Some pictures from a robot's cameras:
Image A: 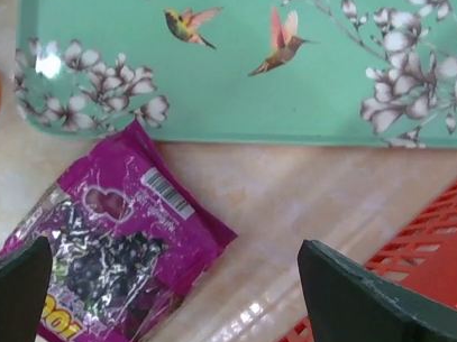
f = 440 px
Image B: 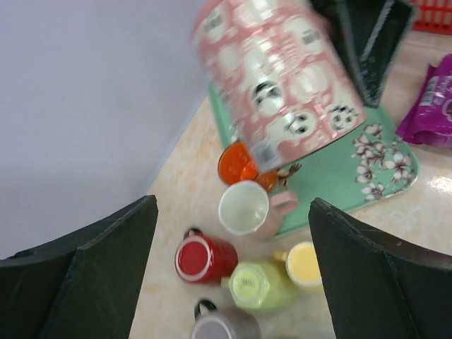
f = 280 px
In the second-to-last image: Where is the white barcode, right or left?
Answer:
left
